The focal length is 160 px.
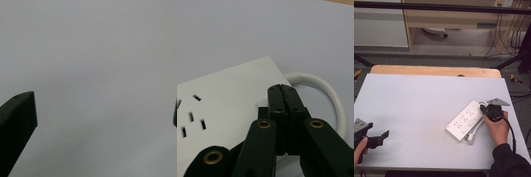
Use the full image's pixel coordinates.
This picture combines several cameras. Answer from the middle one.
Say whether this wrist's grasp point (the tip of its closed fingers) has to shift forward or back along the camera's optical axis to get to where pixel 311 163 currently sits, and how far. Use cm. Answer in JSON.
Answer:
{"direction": "back", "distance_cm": 4.6}

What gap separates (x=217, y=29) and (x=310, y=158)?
19.8 centimetres

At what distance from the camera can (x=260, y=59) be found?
0.143 m

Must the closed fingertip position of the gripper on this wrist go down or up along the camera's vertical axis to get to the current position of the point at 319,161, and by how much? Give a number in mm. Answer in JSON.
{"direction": "down", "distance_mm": 18}

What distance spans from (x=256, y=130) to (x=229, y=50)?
5.44 inches

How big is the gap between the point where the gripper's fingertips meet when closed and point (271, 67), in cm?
3.7

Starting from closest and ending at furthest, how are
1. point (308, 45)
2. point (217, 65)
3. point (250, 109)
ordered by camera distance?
point (250, 109) → point (217, 65) → point (308, 45)

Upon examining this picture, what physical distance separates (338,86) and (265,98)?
8.5cm

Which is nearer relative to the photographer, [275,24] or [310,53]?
[310,53]

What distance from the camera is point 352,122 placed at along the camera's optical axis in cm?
13.4

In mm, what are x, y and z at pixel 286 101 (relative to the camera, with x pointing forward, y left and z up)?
(87, -11, -7)

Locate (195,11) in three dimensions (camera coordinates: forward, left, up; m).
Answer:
(0.238, 0.105, 0.115)

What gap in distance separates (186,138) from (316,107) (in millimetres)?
105

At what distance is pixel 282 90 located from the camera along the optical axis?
9.9 centimetres

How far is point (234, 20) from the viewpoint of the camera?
22.4 cm

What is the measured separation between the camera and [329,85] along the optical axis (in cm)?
14.7

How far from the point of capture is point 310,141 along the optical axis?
0.213 ft

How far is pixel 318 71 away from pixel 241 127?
10.4cm

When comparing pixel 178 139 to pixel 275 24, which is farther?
pixel 275 24

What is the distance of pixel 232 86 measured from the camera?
0.409ft

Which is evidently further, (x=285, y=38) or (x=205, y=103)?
(x=285, y=38)

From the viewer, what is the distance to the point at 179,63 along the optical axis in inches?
6.81

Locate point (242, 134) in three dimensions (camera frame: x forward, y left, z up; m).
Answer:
(0.102, 0.015, -0.029)

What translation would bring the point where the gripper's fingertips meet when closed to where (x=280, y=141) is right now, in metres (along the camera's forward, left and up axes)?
(-0.033, 0.002, -0.018)

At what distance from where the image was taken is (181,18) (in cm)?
22.7

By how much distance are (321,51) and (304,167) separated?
145 millimetres

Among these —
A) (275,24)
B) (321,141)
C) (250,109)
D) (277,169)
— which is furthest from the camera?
(275,24)
